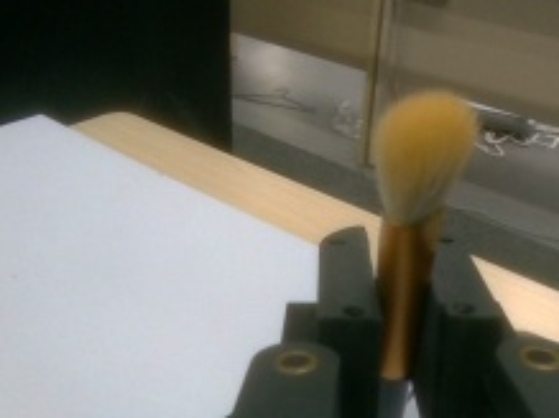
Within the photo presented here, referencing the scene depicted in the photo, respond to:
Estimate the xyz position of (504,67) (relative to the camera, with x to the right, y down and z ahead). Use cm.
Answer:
(63.6, -40.0, 152.6)

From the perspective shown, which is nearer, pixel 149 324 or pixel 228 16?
pixel 149 324

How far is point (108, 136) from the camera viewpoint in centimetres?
63.1

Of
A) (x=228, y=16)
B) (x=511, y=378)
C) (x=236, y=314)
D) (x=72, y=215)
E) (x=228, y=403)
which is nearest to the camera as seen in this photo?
(x=511, y=378)

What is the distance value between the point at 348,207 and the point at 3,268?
0.927 ft

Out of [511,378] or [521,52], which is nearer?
[511,378]

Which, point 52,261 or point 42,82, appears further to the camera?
point 42,82

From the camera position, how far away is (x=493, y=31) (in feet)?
4.928

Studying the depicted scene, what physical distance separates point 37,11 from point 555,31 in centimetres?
120.0

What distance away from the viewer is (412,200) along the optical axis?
79 mm

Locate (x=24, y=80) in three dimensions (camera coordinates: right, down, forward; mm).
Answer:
(-468, -237, 1088)

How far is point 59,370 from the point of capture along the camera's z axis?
32.8 cm

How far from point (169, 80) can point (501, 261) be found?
3.337 feet

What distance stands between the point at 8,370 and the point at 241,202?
0.815 ft

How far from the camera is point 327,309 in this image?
7.9 cm

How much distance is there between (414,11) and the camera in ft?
5.365

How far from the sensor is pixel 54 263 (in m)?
0.411

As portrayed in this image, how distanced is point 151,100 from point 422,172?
1371 millimetres

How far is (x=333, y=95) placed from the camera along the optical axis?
250.6cm

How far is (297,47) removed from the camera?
77.35 inches

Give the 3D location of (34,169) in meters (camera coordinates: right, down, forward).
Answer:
(-0.220, -0.035, 0.527)

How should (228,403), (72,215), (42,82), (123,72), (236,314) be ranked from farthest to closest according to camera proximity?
(123,72)
(42,82)
(72,215)
(236,314)
(228,403)
